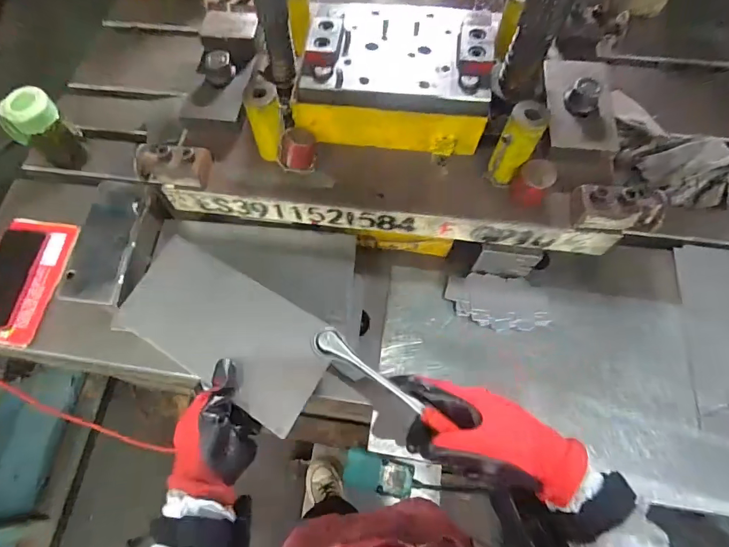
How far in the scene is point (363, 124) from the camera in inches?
20.97

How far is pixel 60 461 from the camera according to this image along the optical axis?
1248mm

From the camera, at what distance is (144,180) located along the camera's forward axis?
51.4 cm

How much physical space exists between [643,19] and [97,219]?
3.455ft

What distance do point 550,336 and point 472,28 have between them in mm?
407

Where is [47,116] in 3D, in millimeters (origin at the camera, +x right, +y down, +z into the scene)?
(-504, -248, 622)

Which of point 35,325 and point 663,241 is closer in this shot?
point 35,325

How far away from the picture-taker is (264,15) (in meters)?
0.467

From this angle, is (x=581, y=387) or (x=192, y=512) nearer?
(x=192, y=512)

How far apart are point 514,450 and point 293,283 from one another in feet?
1.024

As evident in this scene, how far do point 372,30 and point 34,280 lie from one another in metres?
0.603

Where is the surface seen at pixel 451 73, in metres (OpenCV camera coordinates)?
(0.099, -0.232, 0.491)

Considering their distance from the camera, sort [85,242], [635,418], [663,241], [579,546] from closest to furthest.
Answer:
[579,546] < [85,242] < [635,418] < [663,241]

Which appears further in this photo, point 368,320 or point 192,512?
point 368,320

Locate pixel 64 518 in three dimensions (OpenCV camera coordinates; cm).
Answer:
(-94.8, 77.2, 123.9)

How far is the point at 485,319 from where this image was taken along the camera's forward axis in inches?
23.11

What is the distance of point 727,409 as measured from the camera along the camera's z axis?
56.3cm

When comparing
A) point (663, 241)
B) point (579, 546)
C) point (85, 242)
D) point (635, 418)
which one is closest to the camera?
point (579, 546)

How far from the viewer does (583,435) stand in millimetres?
543

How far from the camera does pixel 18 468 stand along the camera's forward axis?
1131 millimetres

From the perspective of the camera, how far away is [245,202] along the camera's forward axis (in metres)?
0.531

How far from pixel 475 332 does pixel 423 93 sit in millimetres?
318

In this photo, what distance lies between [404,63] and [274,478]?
34.64 inches
